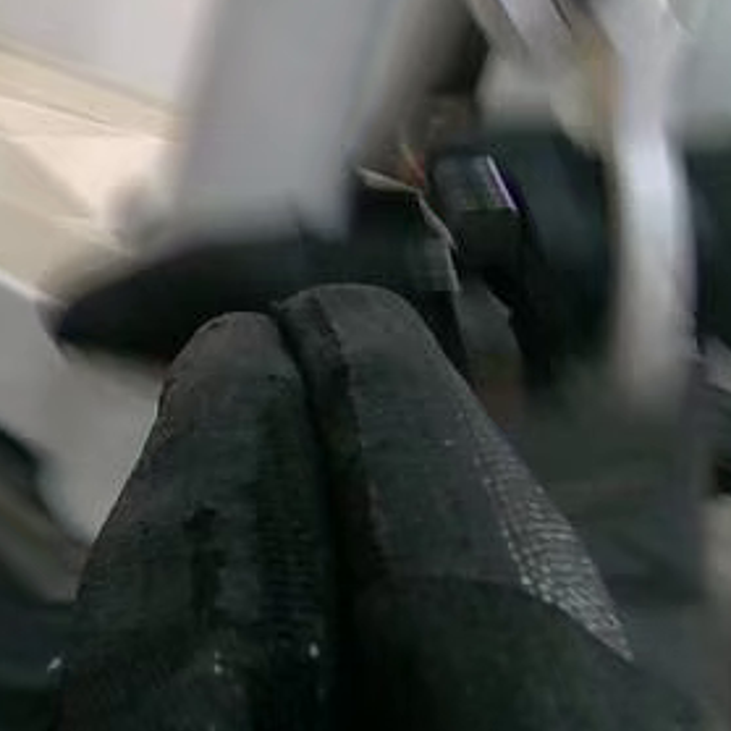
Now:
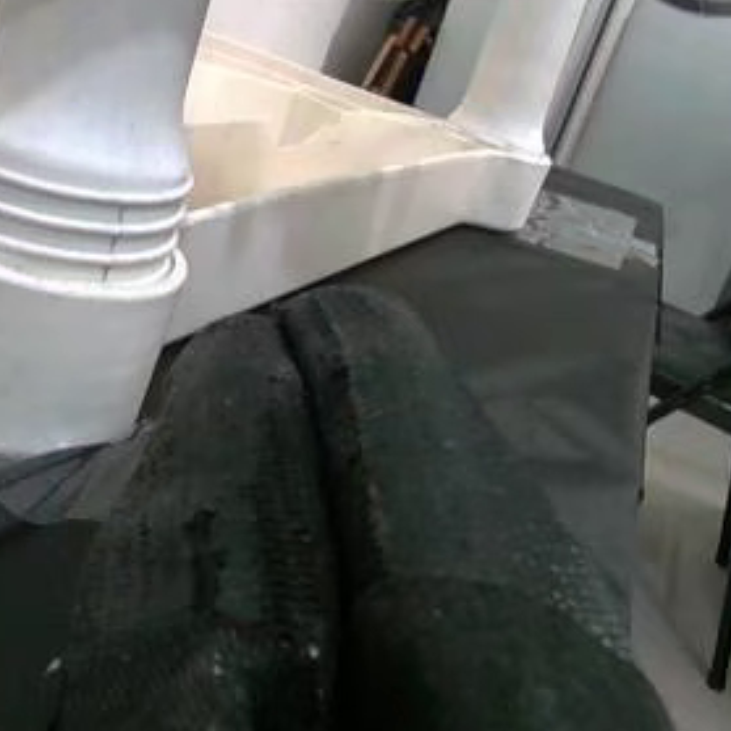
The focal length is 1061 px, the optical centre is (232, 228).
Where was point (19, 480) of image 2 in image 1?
hidden
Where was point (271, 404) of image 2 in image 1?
on the gripper
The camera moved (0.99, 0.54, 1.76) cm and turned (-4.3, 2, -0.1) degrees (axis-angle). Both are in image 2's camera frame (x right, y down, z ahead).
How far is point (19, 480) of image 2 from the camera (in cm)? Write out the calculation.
Same point in image 1: hidden, so can't triangulate
Depth by eye ≈ 21.4 cm
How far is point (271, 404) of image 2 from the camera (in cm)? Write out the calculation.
Same point in image 1: it moves with the camera, so can't triangulate
Depth by eye ≈ 7.7 cm
